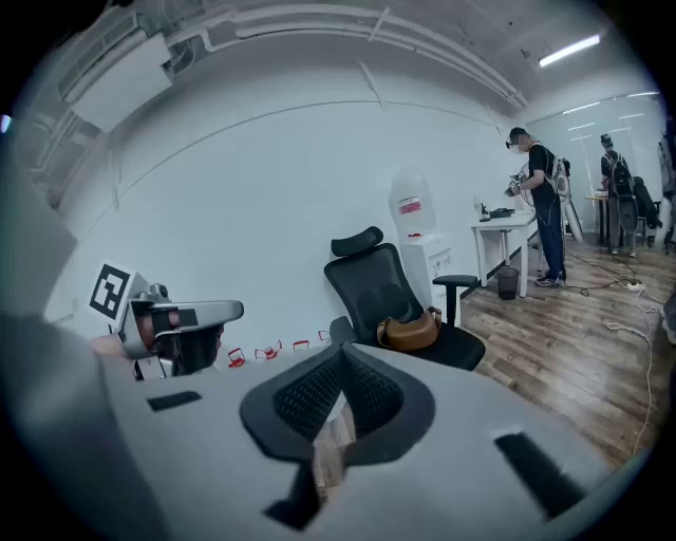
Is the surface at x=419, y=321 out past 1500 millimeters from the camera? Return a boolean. false
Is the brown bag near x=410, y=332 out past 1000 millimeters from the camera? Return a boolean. false
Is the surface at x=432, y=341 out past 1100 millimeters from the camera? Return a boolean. false
